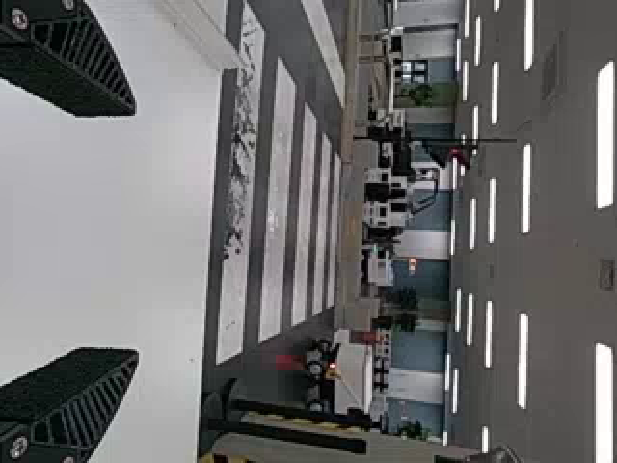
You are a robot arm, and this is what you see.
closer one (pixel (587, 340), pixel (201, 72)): pixel (201, 72)
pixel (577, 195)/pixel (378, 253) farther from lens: pixel (378, 253)
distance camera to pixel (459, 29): 37.9 ft
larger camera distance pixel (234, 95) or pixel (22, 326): pixel (234, 95)
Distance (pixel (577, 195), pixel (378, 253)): 17.0 ft
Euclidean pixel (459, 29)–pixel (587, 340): 33.3 ft
